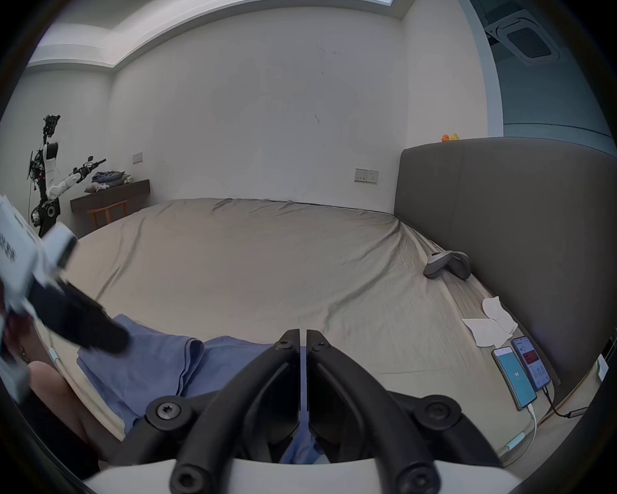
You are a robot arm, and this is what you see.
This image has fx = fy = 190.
Query: How far is point (455, 262) from me, looking through this camera in centimeters? Leave out the unit.
Result: 50.9
Query: How far is point (349, 109) from me, looking through this camera in centimeters? Leave out the unit.
Result: 112.3
Query: How far is point (417, 151) from me, looking through this camera in centimeters? Leave out the unit.
Result: 92.7
Query: How far is point (215, 143) from me, looking through this camera in centimeters? Leave out the unit.
Result: 125.3
Query: How far is point (316, 350) from me, looking through this camera in centimeters? Leave out the unit.
Result: 8.2
Query: How far is point (263, 129) from me, looking through this camera in centimeters? Leave out the unit.
Result: 121.1
Query: How far away from the viewer does point (277, 190) sit in centimeters? Leave out the unit.
Result: 139.0
